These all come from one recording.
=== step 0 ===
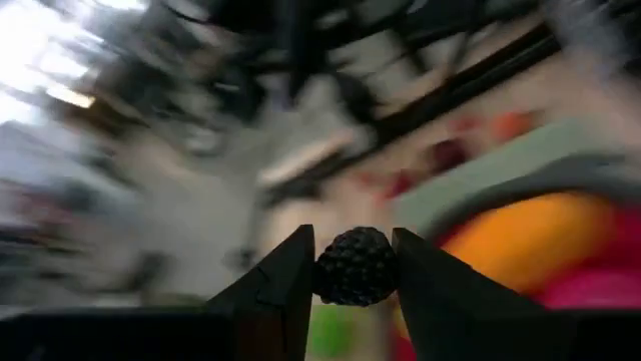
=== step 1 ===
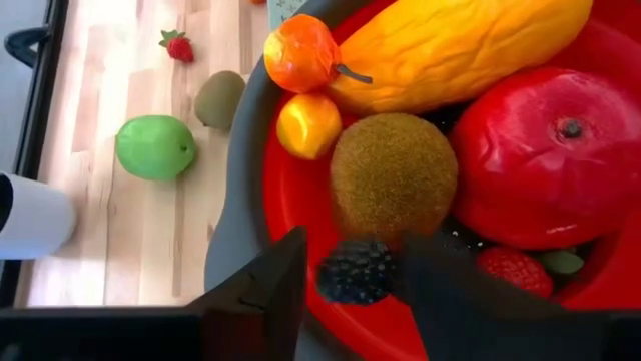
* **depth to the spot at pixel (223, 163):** 1.3 ft
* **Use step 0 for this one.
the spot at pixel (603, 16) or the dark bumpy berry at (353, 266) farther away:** the spot at pixel (603, 16)
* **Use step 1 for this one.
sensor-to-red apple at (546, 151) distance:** 0.4 ft
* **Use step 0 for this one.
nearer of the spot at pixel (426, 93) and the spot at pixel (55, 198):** the spot at pixel (426, 93)
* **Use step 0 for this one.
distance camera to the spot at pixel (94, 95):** 13.4 ft
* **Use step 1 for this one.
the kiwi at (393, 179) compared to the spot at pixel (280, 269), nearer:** the spot at pixel (280, 269)
